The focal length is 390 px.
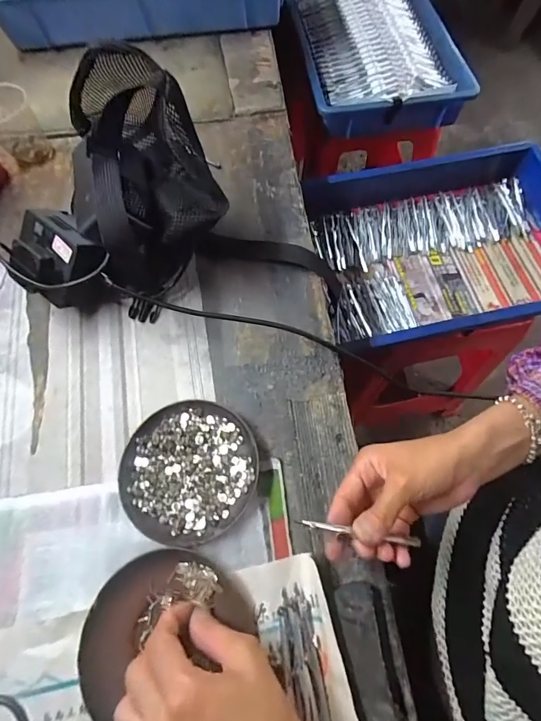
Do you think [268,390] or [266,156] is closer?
[268,390]

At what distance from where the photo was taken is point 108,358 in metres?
0.408

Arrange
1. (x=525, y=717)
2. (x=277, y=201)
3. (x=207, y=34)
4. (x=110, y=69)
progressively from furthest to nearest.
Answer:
(x=207, y=34), (x=277, y=201), (x=110, y=69), (x=525, y=717)

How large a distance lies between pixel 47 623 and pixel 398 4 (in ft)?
3.519

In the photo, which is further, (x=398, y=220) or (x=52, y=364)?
(x=398, y=220)

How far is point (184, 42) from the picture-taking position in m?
0.550

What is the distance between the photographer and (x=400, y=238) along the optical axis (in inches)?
24.03

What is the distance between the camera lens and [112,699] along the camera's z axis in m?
0.307

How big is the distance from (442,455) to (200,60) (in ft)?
2.039

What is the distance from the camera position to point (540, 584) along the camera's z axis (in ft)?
0.928

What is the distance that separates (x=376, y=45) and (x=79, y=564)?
86.5 centimetres

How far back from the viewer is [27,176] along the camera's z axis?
0.491 meters

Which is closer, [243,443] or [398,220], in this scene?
[243,443]

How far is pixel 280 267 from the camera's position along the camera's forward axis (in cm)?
43.2

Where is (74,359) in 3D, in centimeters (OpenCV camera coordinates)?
(-19.7, -0.4, 40.7)

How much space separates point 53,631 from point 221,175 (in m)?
0.478

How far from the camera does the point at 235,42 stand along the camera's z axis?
552mm

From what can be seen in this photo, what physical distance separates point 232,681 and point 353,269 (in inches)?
19.78

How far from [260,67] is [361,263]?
32.4cm

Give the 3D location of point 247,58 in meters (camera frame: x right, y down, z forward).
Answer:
(-0.032, -0.449, 0.537)

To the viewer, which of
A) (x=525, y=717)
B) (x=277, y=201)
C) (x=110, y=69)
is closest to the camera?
(x=525, y=717)

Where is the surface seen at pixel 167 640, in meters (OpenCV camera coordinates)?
(-0.066, 0.182, 0.282)

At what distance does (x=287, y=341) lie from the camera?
403 mm
